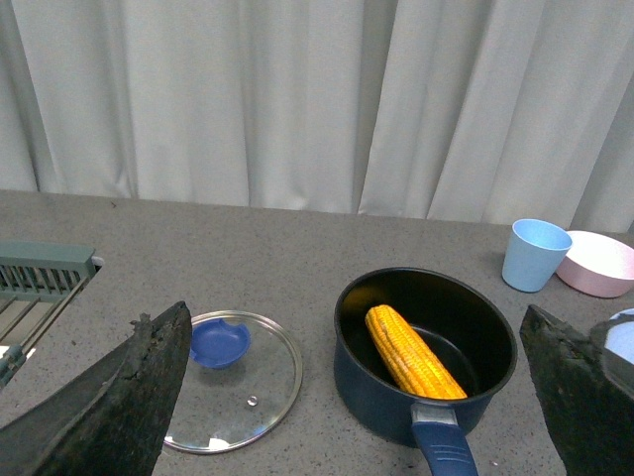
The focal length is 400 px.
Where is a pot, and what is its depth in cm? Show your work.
Location: (459, 322)
Endpoints: (389, 438), (446, 275)
Span in the image = √((446 - 389)² + (438 - 275)²) = 173 px
True span ≈ 17.9 cm
Depth = focal length · true span / span in the image = 400 · 17.9 / 173 = 41.4 cm
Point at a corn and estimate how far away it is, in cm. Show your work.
Location: (414, 366)
Endpoints: (391, 374), (426, 346)
Span in the image = √((426 - 391)² + (374 - 346)²) = 45 px
True span ≈ 4.3 cm
Depth = focal length · true span / span in the image = 400 · 4.3 / 45 = 38.2 cm
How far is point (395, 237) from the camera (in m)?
0.66
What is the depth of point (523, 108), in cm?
61.2
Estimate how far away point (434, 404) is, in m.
0.30
